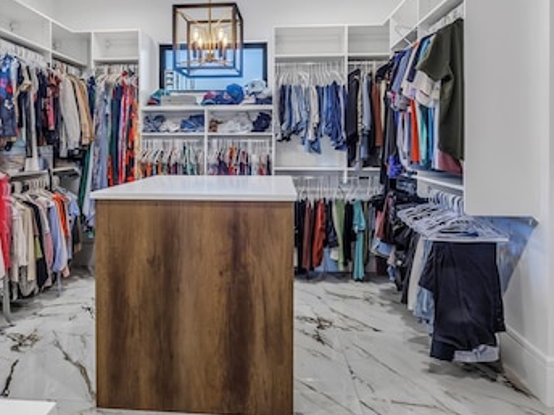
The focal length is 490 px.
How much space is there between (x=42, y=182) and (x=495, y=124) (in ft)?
11.4

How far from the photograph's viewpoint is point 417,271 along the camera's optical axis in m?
3.10

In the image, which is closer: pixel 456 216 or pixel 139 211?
pixel 139 211

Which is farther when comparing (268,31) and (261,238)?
(268,31)

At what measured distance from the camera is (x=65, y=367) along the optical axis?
2.72 metres

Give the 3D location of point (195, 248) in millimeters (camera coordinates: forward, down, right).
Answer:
(2228, 183, -378)

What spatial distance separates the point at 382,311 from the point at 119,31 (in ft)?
11.4

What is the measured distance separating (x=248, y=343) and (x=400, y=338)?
143 centimetres

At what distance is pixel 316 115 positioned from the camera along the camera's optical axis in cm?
452

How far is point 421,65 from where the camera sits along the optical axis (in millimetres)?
2711

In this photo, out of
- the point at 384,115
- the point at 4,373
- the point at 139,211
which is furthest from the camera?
the point at 384,115

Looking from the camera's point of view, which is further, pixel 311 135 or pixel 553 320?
pixel 311 135

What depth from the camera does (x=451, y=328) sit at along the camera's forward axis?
2638 mm

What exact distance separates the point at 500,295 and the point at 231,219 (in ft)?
4.87

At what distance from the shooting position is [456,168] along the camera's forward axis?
2808mm

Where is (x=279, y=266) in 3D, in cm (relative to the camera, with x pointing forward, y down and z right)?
(223, 26, 0)

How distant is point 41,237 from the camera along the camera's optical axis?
3597 mm

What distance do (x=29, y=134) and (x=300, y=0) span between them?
9.49ft

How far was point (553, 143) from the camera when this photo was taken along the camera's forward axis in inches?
98.2

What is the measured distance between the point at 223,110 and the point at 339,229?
1.59 metres

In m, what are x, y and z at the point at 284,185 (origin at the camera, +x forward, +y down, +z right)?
(2.62, -0.12, 0.03)

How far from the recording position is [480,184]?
264cm

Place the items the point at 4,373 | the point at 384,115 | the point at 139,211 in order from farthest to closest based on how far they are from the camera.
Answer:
the point at 384,115, the point at 4,373, the point at 139,211
